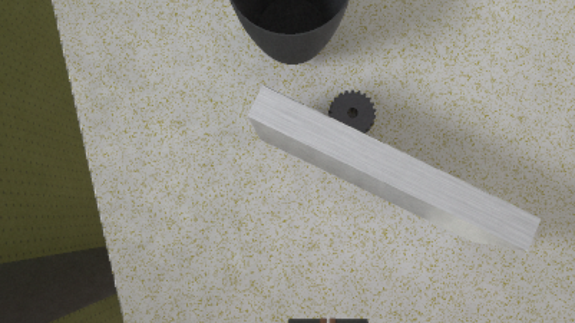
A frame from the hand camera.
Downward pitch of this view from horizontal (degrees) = 84°
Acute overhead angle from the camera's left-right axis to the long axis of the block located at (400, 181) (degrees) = 26°
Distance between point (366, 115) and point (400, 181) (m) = 0.100m
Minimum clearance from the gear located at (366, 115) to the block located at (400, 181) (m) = 0.009m
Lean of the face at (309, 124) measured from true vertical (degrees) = 90°
